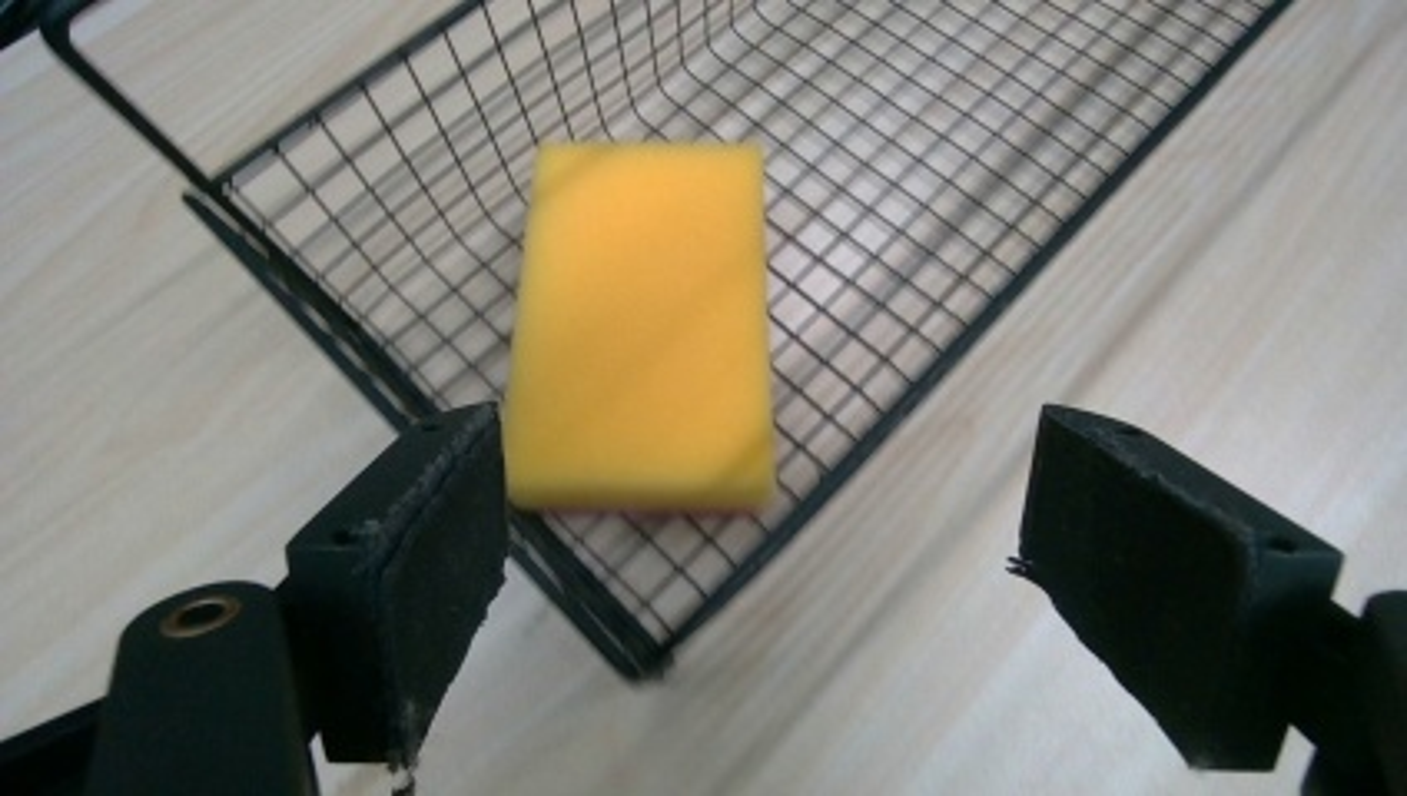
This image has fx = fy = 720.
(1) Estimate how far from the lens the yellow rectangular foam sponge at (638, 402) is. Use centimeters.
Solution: About 18.3 centimeters.
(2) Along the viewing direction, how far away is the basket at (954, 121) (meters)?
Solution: About 0.253 meters.
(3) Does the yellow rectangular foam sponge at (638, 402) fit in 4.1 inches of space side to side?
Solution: Yes.
